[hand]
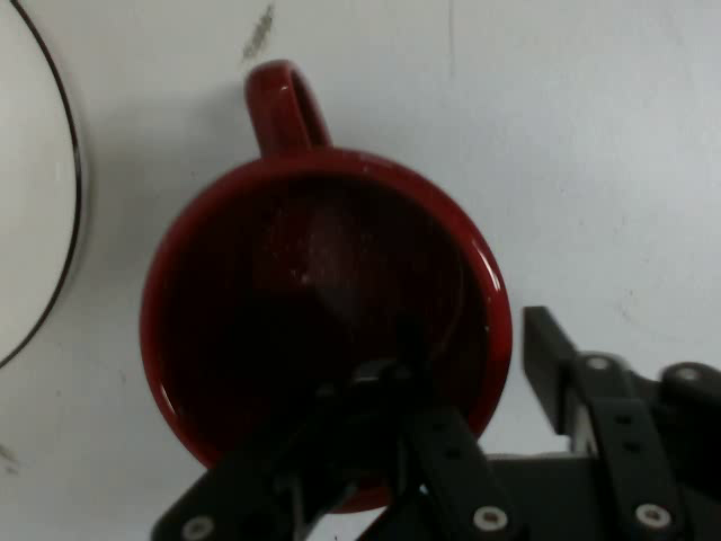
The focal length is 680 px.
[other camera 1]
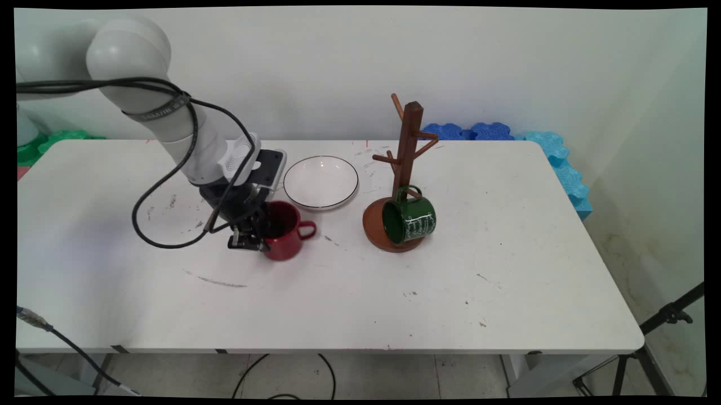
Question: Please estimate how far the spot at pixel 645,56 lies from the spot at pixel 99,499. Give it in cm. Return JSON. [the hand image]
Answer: {"result_cm": 28.1}

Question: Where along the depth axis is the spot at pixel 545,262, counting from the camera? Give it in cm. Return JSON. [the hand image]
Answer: {"result_cm": 26.3}

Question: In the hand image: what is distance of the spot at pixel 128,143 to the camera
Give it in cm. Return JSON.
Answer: {"result_cm": 26.6}

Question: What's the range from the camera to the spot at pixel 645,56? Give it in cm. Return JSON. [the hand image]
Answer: {"result_cm": 25.0}

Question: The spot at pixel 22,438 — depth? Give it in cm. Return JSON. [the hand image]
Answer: {"result_cm": 29.1}

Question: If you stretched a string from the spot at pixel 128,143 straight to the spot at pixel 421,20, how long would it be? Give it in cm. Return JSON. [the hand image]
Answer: {"result_cm": 12.1}

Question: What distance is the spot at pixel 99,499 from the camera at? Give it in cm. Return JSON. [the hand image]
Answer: {"result_cm": 29.3}

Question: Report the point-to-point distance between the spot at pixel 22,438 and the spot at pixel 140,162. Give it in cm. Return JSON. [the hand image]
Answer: {"result_cm": 12.9}

